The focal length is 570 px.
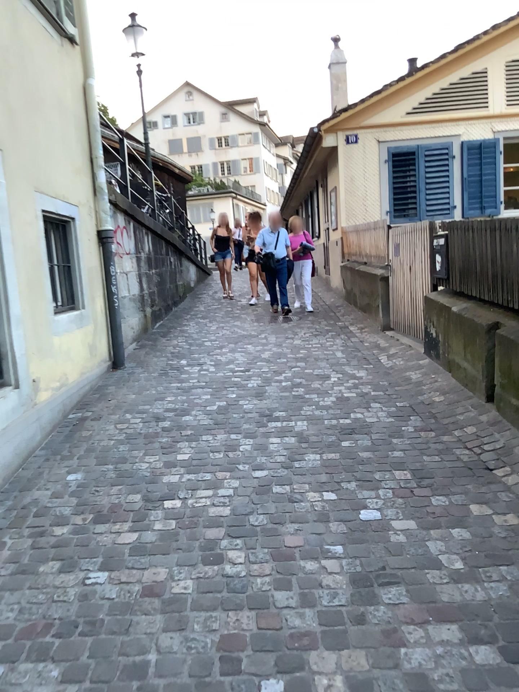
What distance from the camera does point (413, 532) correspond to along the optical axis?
8.20 ft

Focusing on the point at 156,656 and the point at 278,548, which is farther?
the point at 278,548

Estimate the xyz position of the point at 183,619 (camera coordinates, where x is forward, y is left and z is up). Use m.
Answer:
(1.99, 0.26, -0.97)

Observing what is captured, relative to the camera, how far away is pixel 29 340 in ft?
12.0

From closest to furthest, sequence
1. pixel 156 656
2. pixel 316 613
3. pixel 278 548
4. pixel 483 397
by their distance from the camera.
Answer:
pixel 156 656, pixel 316 613, pixel 278 548, pixel 483 397

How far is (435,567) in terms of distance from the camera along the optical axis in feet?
7.35

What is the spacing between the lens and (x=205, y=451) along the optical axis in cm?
351

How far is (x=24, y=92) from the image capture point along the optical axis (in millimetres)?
3766

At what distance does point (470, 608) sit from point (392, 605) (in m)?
0.27

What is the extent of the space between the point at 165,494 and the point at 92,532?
447 mm

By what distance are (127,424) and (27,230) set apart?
1465 millimetres

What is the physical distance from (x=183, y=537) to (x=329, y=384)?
8.50 feet

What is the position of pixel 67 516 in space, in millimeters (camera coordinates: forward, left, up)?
(2758, 916, -854)

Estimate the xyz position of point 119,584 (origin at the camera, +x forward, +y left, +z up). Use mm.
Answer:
(2203, 535, -942)

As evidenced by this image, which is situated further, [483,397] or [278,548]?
[483,397]

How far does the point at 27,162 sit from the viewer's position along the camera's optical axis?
12.4 ft

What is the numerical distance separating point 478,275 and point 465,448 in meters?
1.51

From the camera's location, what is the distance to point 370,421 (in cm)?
393

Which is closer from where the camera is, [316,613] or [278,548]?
[316,613]

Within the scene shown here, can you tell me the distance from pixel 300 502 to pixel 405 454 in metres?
0.85

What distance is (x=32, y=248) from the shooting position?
381cm

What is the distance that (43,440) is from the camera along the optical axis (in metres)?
3.80

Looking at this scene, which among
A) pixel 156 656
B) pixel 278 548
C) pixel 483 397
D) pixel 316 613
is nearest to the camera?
pixel 156 656
